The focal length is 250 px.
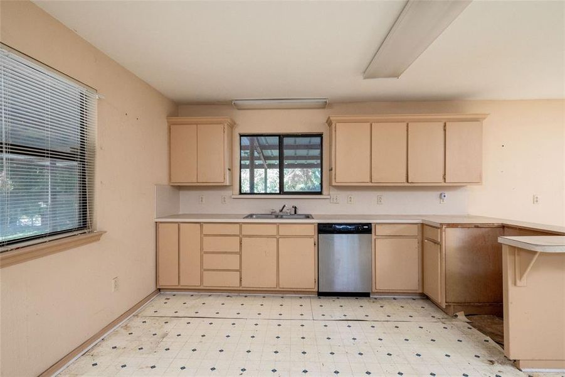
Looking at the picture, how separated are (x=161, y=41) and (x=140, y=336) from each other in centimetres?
244

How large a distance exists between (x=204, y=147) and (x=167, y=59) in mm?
1177

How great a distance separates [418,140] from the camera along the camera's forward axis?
3.13 meters

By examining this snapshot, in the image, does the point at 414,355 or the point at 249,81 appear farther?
the point at 249,81

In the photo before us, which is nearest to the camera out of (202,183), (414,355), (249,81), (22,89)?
(22,89)

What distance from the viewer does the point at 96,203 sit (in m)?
2.10

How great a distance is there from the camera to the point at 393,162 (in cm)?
316

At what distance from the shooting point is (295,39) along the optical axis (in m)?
1.97

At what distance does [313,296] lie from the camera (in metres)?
2.98

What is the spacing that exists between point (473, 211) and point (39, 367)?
4.56 meters

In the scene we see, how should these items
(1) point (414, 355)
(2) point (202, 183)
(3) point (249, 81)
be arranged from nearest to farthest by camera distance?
(1) point (414, 355)
(3) point (249, 81)
(2) point (202, 183)

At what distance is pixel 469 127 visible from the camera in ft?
10.1

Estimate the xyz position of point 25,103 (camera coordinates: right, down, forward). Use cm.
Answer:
(-157, -52, 155)

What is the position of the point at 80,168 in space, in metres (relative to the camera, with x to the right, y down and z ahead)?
(-1.57, -0.16, 1.96)

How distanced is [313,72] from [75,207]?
238cm

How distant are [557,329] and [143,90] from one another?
13.5 feet

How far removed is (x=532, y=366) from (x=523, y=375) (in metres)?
0.13

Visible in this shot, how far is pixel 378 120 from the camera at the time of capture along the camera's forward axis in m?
3.15

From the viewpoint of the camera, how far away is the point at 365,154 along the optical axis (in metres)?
3.18

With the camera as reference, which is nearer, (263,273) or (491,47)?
(491,47)

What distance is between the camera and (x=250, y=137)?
3.63 m

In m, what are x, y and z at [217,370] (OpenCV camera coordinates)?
(-0.45, 1.25, 1.74)

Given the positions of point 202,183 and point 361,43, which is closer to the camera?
point 361,43
